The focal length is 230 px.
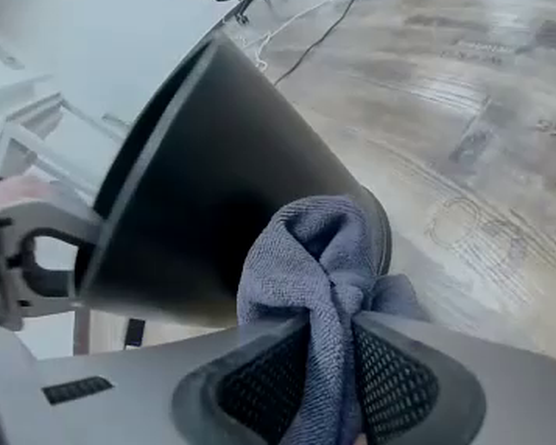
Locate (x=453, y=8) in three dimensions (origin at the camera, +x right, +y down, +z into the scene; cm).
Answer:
(36.6, -48.1, 30.6)

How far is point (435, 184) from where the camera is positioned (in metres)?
0.246

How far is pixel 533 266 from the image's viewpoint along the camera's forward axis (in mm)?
146

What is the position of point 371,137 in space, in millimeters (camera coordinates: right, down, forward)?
(145, -136, 339)

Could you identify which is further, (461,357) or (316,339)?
(316,339)

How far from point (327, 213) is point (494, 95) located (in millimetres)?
338

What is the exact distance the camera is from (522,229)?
0.161 meters

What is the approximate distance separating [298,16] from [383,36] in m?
0.701

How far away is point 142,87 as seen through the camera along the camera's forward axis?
114.86 inches

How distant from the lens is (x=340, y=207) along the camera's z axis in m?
0.107

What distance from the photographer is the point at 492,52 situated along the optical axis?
225 millimetres

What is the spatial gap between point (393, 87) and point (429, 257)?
308 mm

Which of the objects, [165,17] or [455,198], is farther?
[165,17]

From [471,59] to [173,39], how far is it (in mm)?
3676

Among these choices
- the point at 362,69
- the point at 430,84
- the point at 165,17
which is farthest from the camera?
the point at 165,17

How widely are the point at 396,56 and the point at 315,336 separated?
20.32 inches

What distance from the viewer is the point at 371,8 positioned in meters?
0.511

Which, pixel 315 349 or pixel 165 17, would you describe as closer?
pixel 315 349

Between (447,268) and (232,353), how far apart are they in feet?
0.771

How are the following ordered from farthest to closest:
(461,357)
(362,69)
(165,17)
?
(165,17) → (362,69) → (461,357)

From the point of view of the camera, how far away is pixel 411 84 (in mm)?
319

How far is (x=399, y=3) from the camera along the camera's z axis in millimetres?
435

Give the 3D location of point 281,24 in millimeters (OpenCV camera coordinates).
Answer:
(-32, -980, 959)
